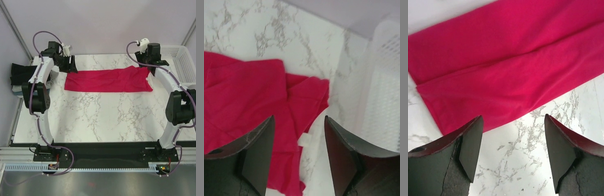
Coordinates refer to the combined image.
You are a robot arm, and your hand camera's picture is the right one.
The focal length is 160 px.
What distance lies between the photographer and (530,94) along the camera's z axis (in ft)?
0.918

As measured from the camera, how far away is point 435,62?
0.223 m

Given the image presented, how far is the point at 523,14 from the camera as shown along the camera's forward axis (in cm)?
24.3

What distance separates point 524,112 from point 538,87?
0.168 ft

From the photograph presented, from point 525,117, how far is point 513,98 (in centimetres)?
4.7

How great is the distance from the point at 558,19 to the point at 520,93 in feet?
0.449

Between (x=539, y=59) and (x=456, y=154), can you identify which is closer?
(x=456, y=154)

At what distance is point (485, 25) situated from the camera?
0.232 metres

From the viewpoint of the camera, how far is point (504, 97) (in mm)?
269

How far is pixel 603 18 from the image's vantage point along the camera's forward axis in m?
0.287

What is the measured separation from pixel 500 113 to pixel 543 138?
0.116m

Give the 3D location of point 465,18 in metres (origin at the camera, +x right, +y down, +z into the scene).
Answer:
(-0.055, -0.110, 0.222)

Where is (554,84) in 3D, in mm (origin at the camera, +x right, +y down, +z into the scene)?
(88, -24, 284)

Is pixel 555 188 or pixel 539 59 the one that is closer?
pixel 555 188

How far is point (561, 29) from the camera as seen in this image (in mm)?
262

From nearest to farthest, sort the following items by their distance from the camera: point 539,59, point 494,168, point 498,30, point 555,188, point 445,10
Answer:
point 555,188, point 445,10, point 498,30, point 539,59, point 494,168

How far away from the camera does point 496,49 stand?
24.5 cm
